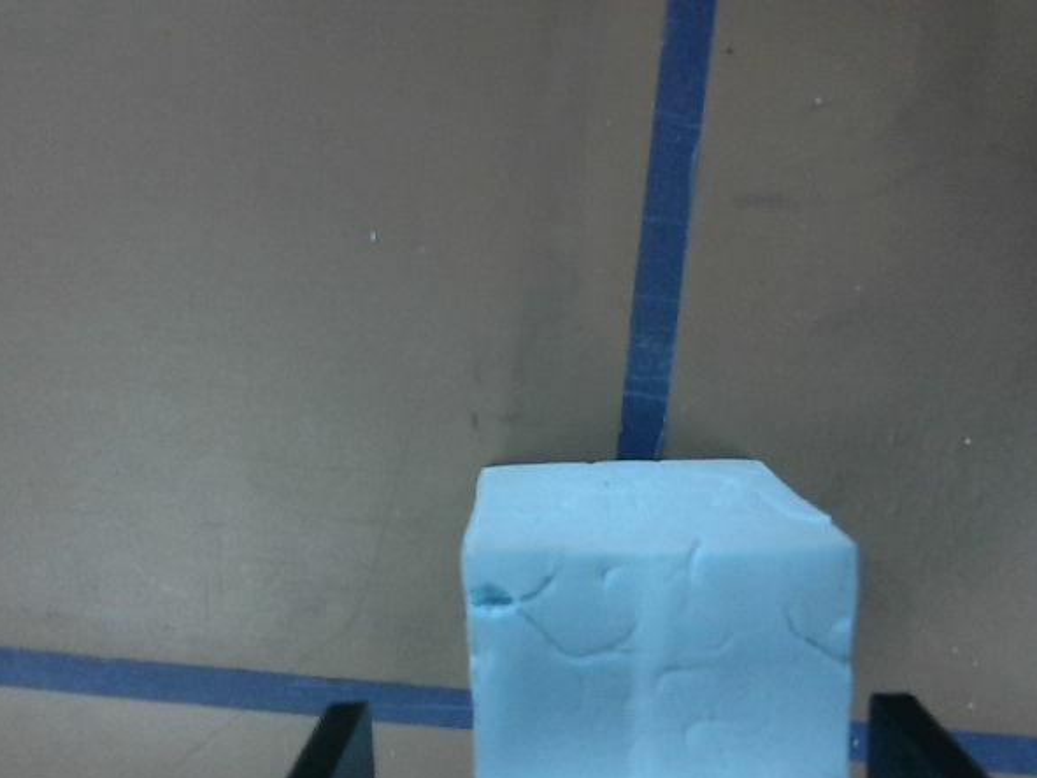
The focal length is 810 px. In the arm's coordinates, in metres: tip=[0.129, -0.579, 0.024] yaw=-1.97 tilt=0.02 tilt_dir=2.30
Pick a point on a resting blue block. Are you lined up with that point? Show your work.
Resting blue block: pixel (662, 606)
Where the gripper would land: (616, 721)
Gap right in the picture: about 0.005 m
Gap up in the picture: about 0.035 m
Picture right, in the arm's axes = (cos(yaw), sin(yaw)) = (cos(-1.97), sin(-1.97)) = (-0.389, -0.921)
Picture up, in the arm's axes = (-sin(yaw), cos(yaw)) = (0.921, -0.389)
Move = gap right * picture right + gap up * picture up = 0.005 * (-0.389, -0.921) + 0.035 * (0.921, -0.389) = (0.030, -0.018) m
Goal = tip + move = (0.129, -0.579) + (0.030, -0.018) = (0.159, -0.597) m
Distance to move = sqrt(0.030^2 + (-0.018)^2) = 0.035 m
Lined up (within 0.02 m)? 0.035 >= 0.02, so no
